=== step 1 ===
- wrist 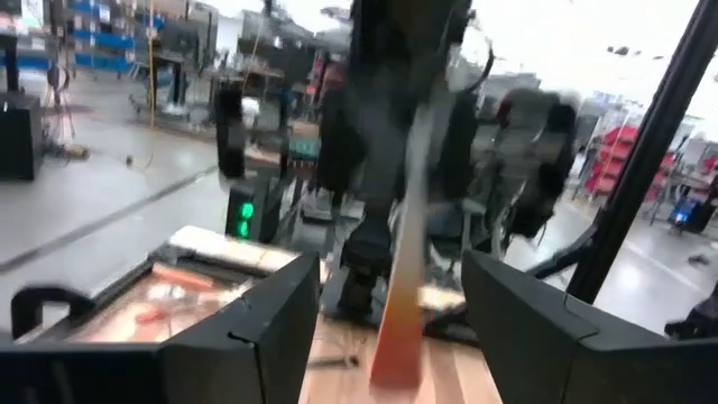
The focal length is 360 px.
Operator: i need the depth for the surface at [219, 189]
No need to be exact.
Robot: 3.7 metres
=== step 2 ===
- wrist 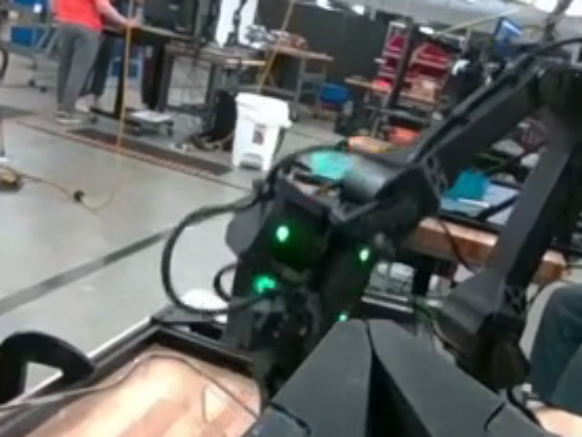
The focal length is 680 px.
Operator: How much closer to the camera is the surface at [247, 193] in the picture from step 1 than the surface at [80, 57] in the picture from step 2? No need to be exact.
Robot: 3.3 metres
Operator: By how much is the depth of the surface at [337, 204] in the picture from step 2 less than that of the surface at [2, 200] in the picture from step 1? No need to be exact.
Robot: 1.9 metres
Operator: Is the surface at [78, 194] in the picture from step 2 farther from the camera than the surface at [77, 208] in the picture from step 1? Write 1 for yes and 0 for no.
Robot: 1
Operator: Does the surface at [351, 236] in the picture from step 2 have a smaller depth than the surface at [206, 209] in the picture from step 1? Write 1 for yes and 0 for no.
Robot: 1
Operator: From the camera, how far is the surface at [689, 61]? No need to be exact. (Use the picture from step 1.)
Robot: 0.5 metres
